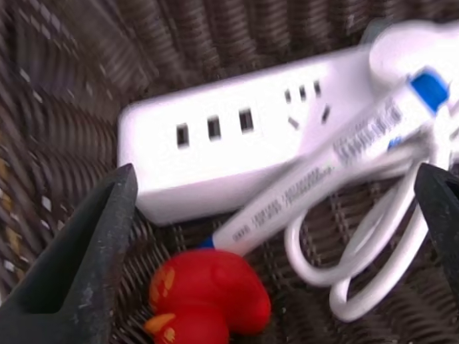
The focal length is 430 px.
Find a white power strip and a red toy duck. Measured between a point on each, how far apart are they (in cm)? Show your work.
White power strip: pixel (215, 135), depth ≈ 18.1 cm
Red toy duck: pixel (209, 301), depth ≈ 16.5 cm
Difference in the image plane ≈ 6.6 cm
Depth difference = 18.1 - 16.5 = 1.6 cm
Total distance = √(difference in the image plane² + depth difference²) = √(6.6² + 1.6²) = 6.8 cm
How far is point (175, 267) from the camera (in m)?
0.170
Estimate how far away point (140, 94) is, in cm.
23.0
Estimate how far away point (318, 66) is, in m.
0.183
